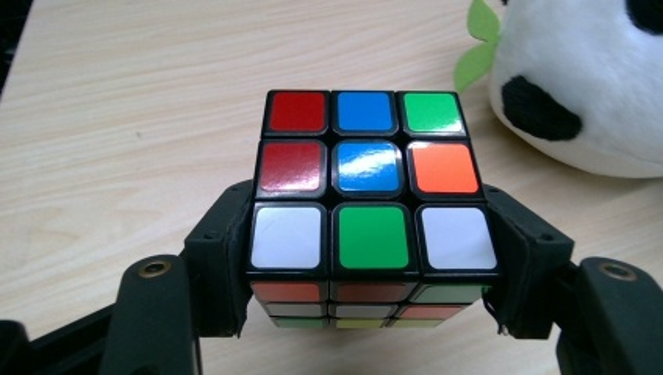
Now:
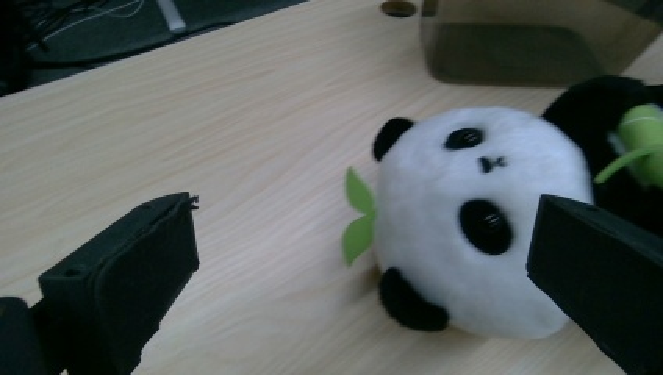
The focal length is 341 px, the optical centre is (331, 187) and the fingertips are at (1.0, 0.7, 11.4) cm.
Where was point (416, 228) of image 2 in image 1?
[566, 16]
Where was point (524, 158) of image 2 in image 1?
out of view
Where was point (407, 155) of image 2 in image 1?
out of view
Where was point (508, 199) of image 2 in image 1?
out of view
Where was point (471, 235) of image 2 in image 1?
[639, 13]
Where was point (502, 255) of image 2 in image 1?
out of view
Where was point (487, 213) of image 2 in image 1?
out of view
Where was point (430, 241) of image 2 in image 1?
[584, 25]
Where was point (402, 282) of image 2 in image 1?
[532, 84]
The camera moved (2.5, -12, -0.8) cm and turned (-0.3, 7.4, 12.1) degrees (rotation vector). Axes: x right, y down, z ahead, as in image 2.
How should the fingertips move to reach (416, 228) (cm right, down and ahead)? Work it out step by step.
In image 1: (566, 16)
Lens distortion: small
Corrected for the turn = (566, 16) rotated by (0.3, -7.4, -12.1) degrees = (470, -13)
Disparity in y = -13 - 228 = -241 px
Pixels from centre = -13 - 187 = -200 px
Depth = (focal length · move down - pixels from centre · move ahead) / disparity = (341 · (-12) - (-200) · (-0.8)) / (-241) = (-4092 - 160) / (-241) = -4252 / (-241) = 17.6 cm
Right of the camera = (x - centre x) · depth / focal length = (416 - 331) · 17.6 / 341 = 4.4 cm
Down from the camera = (y - centre y) · depth / focal length = (228 - 187) · 17.6 / 341 = 2.1 cm
Offset = (right, down, depth) - fingertips = (4.4, 2.1, 17.6) - (1.0, 0.7, 11.4) = (3.4, 1.4, 6.2) cm
Would the fingertips close on that exact spot? no
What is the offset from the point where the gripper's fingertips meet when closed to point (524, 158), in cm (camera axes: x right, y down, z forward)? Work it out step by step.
In image 1: out of view, so can't triangulate
Depth ≈ 16.2 cm
Right of the camera = (x - centre x) · depth / focal length = (524 - 331) · 16.2 / 341 = 9.2 cm
Down from the camera = (y - centre y) · depth / focal length = (158 - 187) · 16.2 / 341 = -1.4 cm
Offset = (right, down, depth) - fingertips = (9.2, -1.4, 16.2) - (1.0, 0.7, 11.4) = (8.2, -2.1, 4.8) cm
Would the fingertips close on that exact spot? no
